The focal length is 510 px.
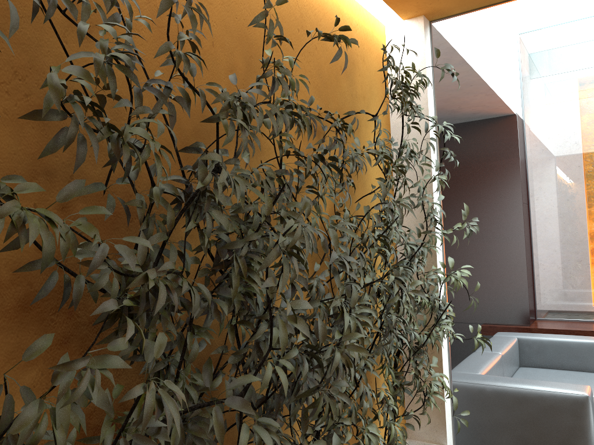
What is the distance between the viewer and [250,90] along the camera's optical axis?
1.43 m

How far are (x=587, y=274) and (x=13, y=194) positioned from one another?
20.4 ft

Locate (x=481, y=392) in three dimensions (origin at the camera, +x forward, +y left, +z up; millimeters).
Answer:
(3378, -1209, -1118)

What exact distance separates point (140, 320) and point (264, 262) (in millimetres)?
341

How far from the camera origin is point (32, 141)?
1258 millimetres

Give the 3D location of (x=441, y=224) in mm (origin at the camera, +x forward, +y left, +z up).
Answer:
(2787, -784, -11)

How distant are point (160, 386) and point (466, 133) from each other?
5.62 meters

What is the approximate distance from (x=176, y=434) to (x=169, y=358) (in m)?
0.30

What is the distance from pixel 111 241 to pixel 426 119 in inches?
79.2

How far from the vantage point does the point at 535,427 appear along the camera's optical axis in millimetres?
3190

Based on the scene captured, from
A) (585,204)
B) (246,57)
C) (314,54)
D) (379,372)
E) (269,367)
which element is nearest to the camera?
(269,367)

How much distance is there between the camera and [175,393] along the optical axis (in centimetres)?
95

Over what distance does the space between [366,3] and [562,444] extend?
6157mm

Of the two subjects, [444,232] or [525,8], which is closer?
[444,232]

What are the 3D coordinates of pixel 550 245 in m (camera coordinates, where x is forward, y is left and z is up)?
(6.07, -2.99, -0.28)

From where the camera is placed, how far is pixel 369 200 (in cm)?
291

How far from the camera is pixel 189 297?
5.50ft

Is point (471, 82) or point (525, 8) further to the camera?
point (525, 8)

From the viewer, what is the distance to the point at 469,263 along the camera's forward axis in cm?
610

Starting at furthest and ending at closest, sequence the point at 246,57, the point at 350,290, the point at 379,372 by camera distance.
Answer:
the point at 379,372
the point at 246,57
the point at 350,290

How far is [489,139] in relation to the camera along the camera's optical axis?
19.7 ft

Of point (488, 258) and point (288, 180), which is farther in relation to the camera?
point (488, 258)

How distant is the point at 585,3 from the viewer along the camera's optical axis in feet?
16.7
